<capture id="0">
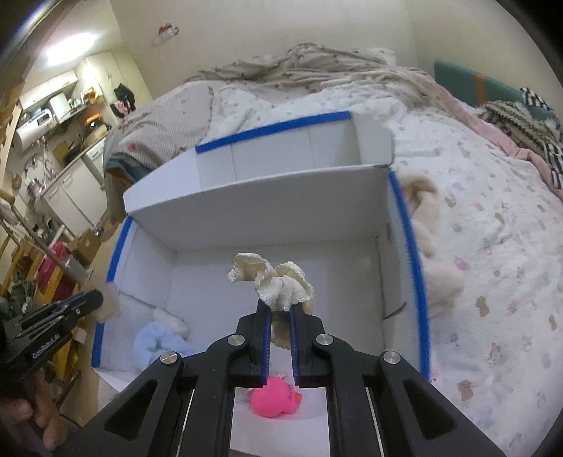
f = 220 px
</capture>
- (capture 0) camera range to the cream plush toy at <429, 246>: 22.7 centimetres.
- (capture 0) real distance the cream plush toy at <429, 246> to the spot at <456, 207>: 16.0 centimetres.
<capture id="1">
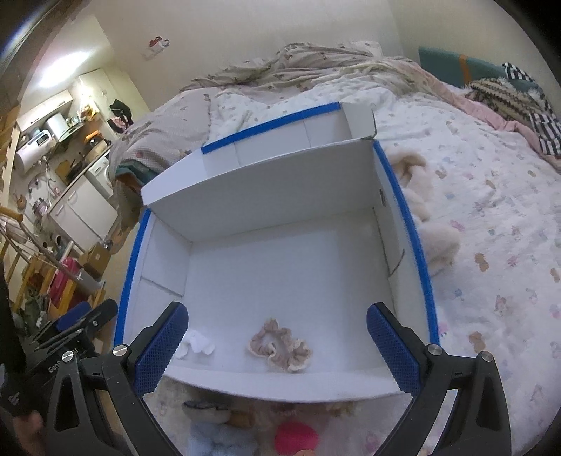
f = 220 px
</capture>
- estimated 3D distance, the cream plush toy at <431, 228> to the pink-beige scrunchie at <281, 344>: 23.2 centimetres.
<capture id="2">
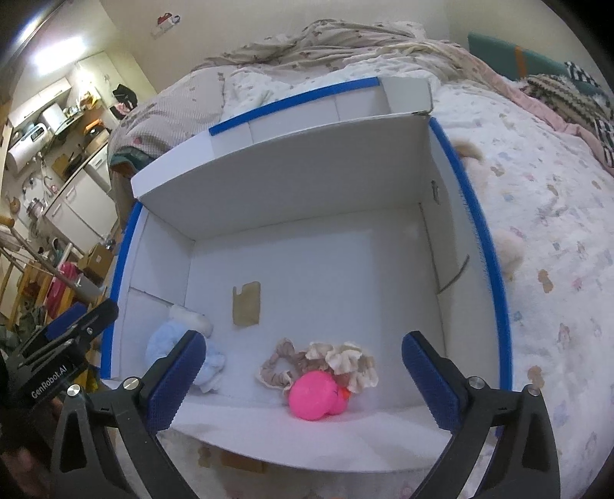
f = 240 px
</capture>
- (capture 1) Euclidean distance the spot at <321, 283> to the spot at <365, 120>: 22.2 centimetres.
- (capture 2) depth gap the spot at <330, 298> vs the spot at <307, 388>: 6.6 centimetres.
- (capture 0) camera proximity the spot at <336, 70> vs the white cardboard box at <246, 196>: The white cardboard box at <246, 196>.
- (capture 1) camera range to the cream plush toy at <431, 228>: 21.5 centimetres.
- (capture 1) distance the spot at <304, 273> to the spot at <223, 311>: 13.2 centimetres.
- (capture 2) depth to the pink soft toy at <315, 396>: 16.3 centimetres.
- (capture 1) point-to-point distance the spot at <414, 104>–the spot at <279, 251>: 80.4 centimetres.
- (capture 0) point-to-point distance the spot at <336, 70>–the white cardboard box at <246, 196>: 121.3 centimetres.
